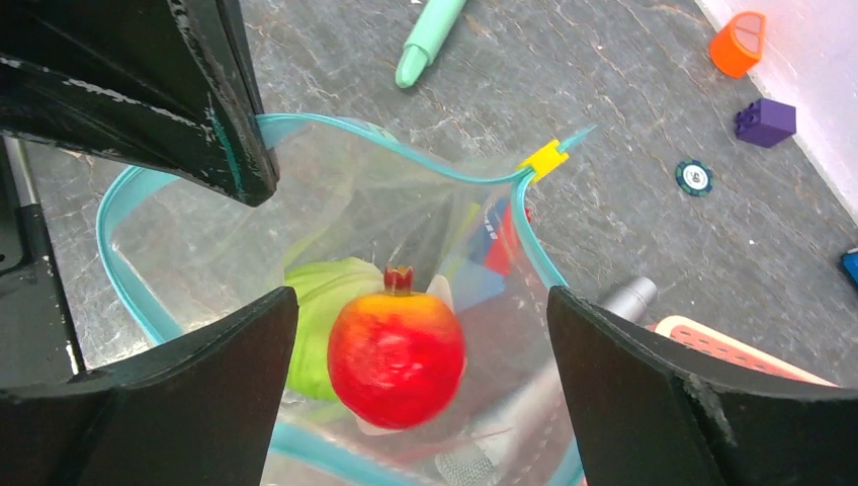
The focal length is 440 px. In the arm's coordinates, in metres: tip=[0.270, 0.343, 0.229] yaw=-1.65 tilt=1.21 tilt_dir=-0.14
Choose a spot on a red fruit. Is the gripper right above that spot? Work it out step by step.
Red fruit: pixel (398, 339)
Going straight down, the gripper lands at: (404, 323)
Gap right in the picture ≈ -0.003 m
Gap up in the picture ≈ -0.008 m
Picture right, in the arm's axes = (cos(yaw), sin(yaw)) = (cos(-1.65), sin(-1.65)) = (-0.079, -0.997)
Picture up, in the arm's axes = (-sin(yaw), cos(yaw)) = (0.997, -0.079)
Move = gap right × picture right + gap up × picture up = -0.003 × (-0.079, -0.997) + (-0.008) × (0.997, -0.079) = (-0.008, 0.004) m
Goal = tip + move = (0.270, 0.343) + (-0.008, 0.004) = (0.262, 0.347) m
Length of the move = √((-0.008)² + 0.004²) = 0.009 m
Lined up (within 0.02 m)? 0.009 < 0.02, so yes
